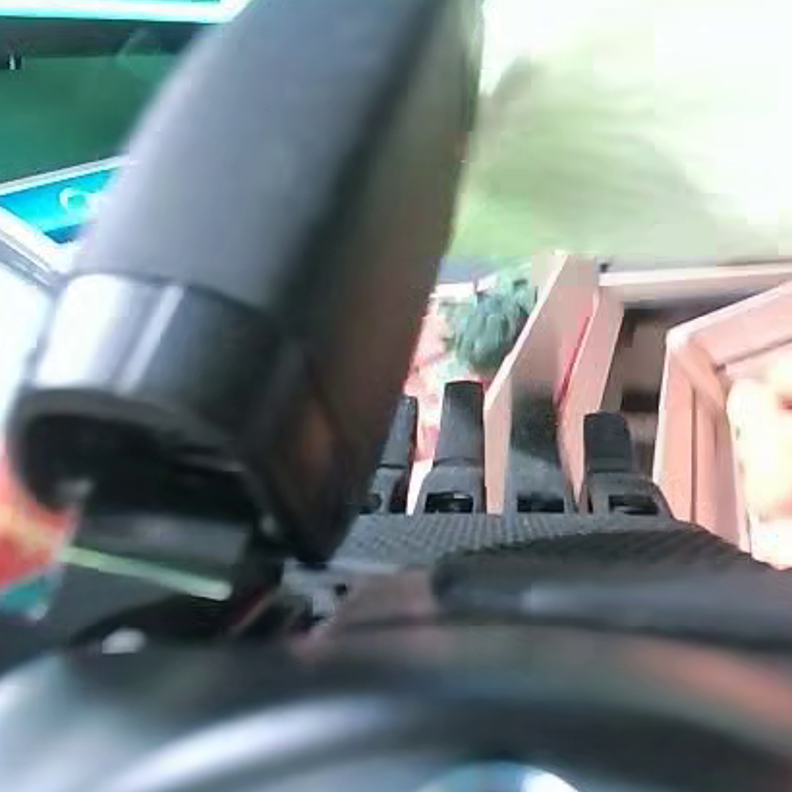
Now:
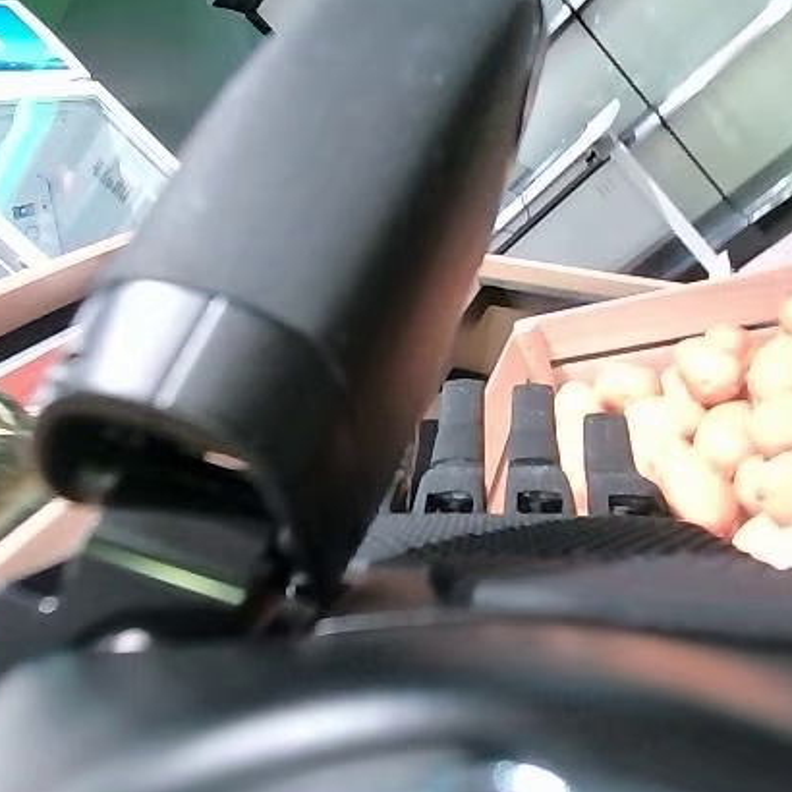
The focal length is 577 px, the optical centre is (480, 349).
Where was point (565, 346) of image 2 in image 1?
[726, 347]
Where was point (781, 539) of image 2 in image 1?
out of view
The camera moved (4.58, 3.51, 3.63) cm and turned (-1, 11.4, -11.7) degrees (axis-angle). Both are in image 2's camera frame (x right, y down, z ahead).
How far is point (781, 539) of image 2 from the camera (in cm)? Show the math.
In image 1: out of view, so can't triangulate
Depth ≈ 35.6 cm
